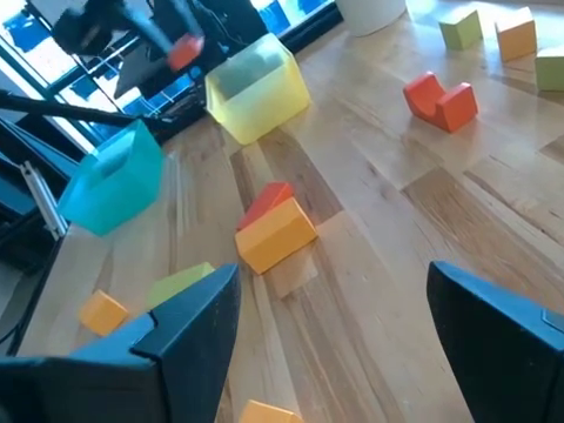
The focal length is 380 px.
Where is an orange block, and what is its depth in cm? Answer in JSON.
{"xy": [283, 230], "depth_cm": 30.7}
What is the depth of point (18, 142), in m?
0.64
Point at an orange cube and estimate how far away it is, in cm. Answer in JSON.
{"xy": [102, 315], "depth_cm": 36.6}
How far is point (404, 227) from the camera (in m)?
0.28
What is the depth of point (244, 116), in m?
0.49
